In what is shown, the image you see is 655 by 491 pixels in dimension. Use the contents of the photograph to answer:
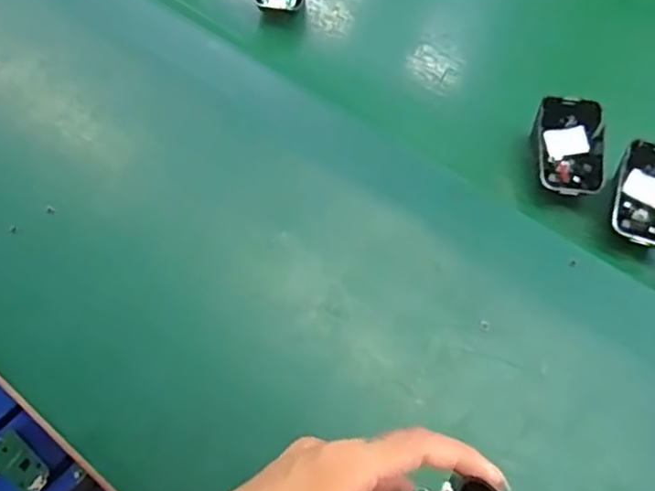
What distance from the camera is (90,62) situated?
0.485 metres

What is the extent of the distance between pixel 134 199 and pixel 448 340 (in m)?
0.226

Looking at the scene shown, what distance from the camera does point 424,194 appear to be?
44.6 centimetres

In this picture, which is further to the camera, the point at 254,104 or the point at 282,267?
the point at 254,104

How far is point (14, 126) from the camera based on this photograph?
1.457ft

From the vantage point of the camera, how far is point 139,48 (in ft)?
1.623

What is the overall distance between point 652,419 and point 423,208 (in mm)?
179

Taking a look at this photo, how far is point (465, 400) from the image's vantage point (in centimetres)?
38.4

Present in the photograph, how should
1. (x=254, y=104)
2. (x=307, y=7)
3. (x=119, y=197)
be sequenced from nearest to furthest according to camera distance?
(x=119, y=197)
(x=254, y=104)
(x=307, y=7)

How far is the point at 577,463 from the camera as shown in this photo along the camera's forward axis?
37.7 cm

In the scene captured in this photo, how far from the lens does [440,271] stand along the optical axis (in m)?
0.419

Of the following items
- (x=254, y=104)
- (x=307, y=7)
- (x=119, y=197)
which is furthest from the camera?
(x=307, y=7)

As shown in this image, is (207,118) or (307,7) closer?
(207,118)

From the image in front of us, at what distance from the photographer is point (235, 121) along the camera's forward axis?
46.1cm

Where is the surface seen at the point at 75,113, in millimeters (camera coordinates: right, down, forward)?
(-192, -101, 457)

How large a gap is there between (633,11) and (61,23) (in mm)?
562

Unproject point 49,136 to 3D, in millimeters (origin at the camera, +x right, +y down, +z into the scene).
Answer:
(-206, -81, 444)

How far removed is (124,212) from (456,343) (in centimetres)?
23.2

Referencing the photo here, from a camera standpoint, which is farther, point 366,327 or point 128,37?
point 128,37

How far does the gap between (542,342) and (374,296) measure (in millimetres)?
104

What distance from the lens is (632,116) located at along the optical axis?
26.77 inches

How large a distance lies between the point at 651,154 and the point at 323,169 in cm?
21.8

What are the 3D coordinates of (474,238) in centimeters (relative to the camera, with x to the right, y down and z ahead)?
(9.5, -0.6, 43.2)
